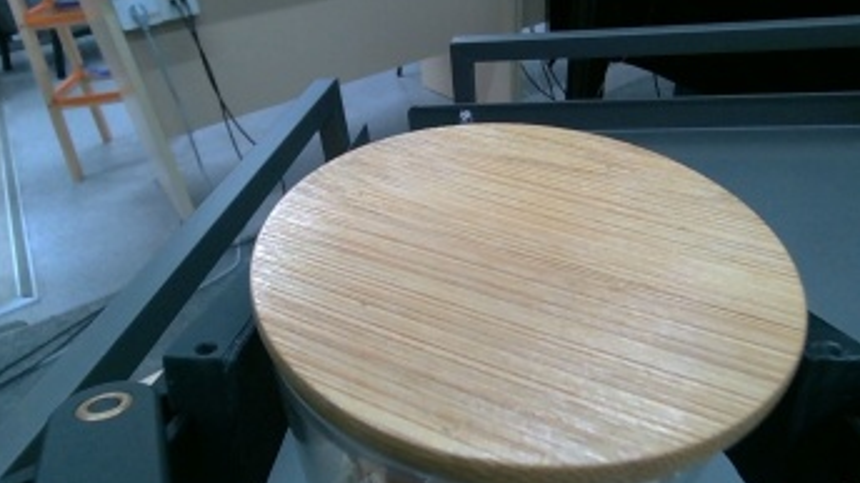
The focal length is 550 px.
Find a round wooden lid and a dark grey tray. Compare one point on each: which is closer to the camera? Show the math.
Round wooden lid: at (528, 296), depth ≈ 6.7 cm
Dark grey tray: at (858, 203), depth ≈ 22.2 cm
Compare the depths: 6.7 < 22.2
Closer: round wooden lid
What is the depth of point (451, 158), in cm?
9.2
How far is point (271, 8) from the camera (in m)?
1.391
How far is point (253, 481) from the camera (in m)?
0.074
